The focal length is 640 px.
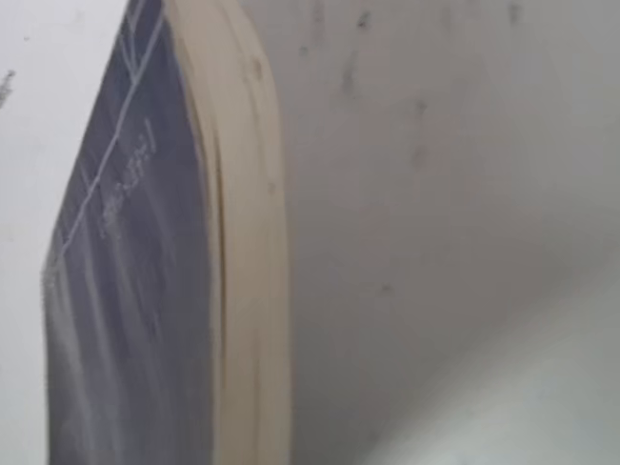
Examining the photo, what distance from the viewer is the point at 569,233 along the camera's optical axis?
0.151 meters

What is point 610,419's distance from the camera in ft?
0.471

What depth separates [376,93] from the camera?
0.180 metres

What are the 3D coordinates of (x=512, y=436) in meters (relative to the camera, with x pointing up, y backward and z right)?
(-0.044, -0.152, 0.045)

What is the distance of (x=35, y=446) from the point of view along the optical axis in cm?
24.0

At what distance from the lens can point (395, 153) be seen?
17.5 cm

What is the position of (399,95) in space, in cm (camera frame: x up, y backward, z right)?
(3.4, -17.7, 2.2)

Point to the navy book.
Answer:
(134, 332)

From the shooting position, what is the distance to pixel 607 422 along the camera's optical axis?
0.471 ft

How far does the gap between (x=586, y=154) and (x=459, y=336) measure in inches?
1.87

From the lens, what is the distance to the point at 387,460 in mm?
167

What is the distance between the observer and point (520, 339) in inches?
6.05
